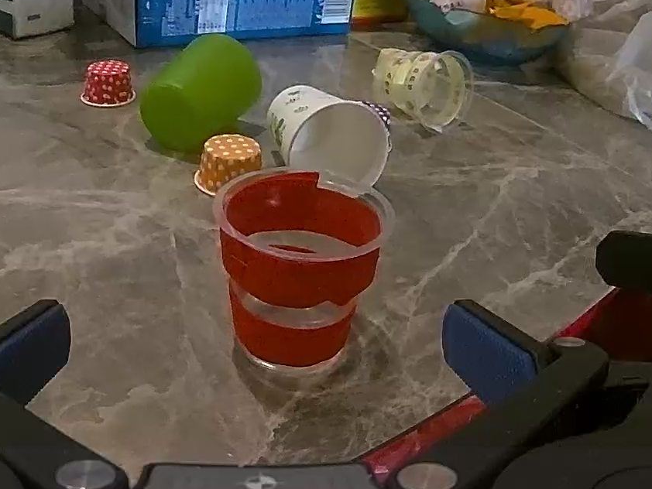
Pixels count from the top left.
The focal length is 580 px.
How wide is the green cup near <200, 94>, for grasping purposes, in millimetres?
69 millimetres.
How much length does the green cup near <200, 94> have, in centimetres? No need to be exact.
10 centimetres.
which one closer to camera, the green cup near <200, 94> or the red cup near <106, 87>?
The green cup.
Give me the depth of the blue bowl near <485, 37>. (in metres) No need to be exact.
0.68 metres.
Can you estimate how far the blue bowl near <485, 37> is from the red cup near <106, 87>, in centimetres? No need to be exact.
47 centimetres.
